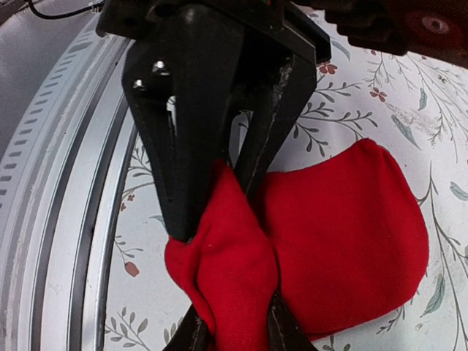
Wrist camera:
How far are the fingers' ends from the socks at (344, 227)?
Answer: 2.3 in
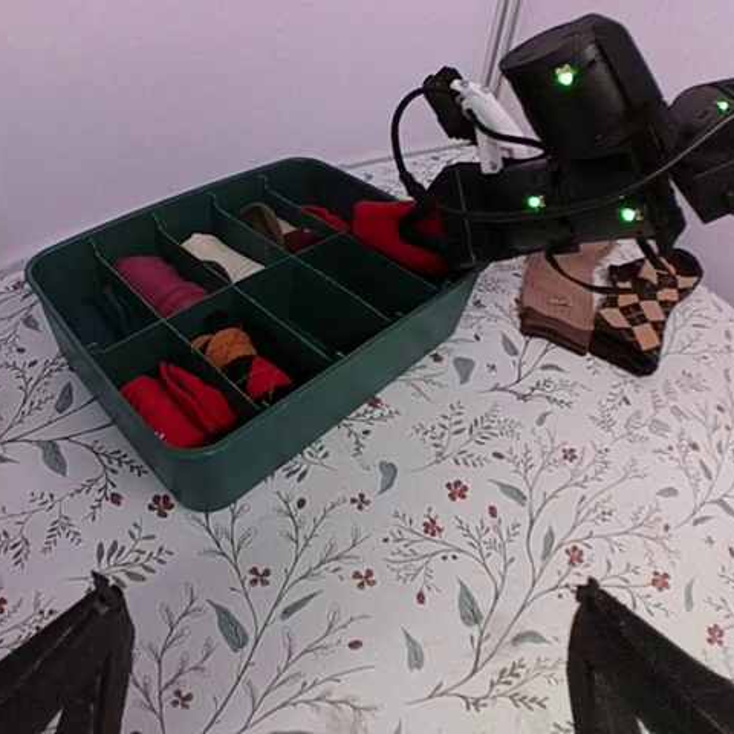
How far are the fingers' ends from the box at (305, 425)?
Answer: 9.2 in
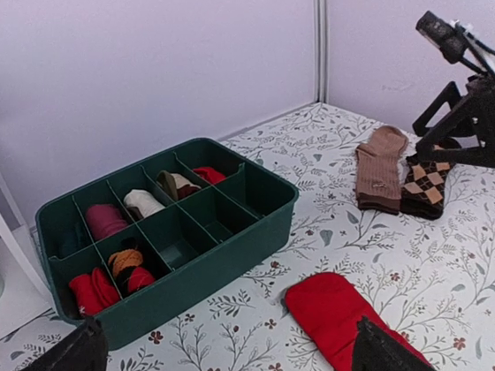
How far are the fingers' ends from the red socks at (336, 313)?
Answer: 9.8 in
